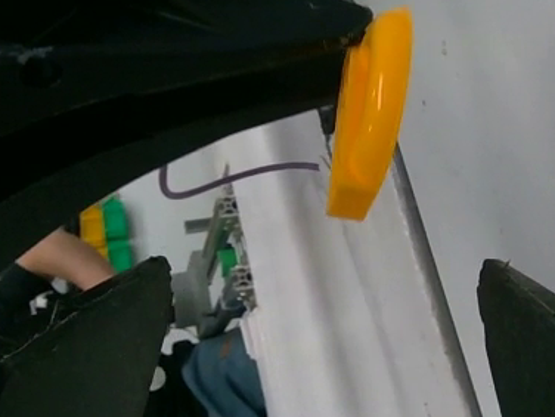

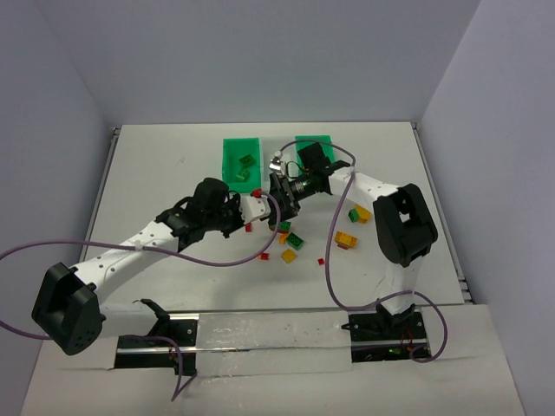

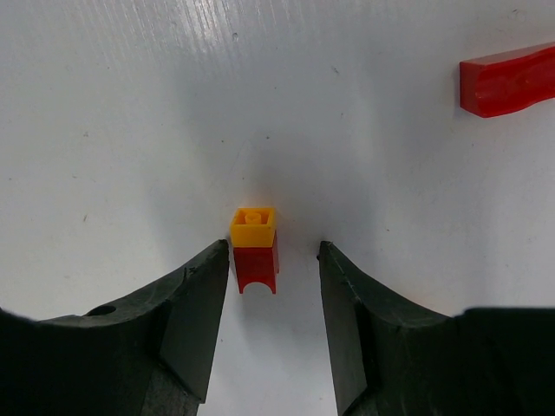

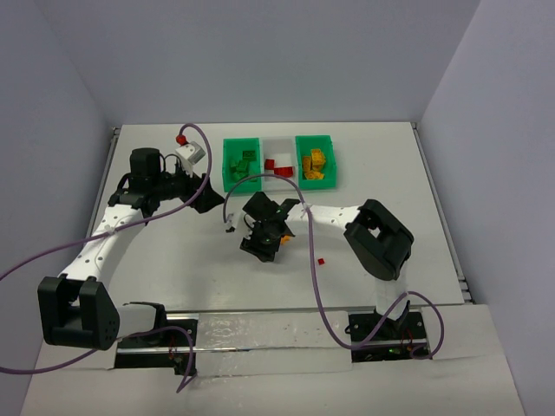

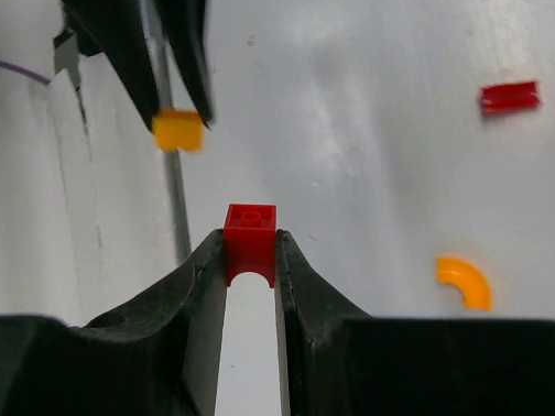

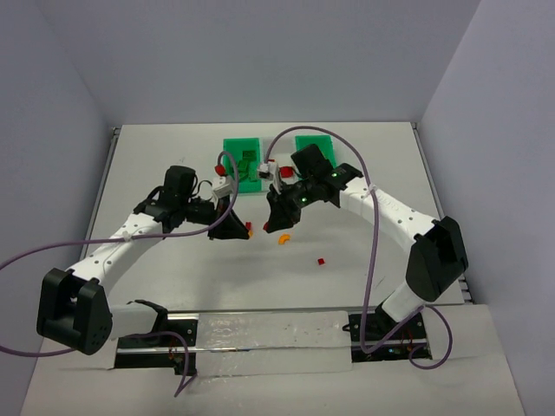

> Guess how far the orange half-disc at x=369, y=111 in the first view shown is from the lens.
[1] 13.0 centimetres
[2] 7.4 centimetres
1
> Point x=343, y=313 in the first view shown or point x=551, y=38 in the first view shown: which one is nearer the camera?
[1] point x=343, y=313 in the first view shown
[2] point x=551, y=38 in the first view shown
2
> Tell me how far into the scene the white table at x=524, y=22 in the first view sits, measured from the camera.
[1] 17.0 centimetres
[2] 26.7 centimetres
2
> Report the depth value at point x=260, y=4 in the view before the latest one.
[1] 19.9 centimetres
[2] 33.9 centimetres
2
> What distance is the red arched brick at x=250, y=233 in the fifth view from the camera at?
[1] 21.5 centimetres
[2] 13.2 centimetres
2
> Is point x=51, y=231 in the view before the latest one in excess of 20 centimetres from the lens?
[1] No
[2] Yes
2
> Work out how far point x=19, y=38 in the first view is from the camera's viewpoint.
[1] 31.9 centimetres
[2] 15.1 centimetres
2
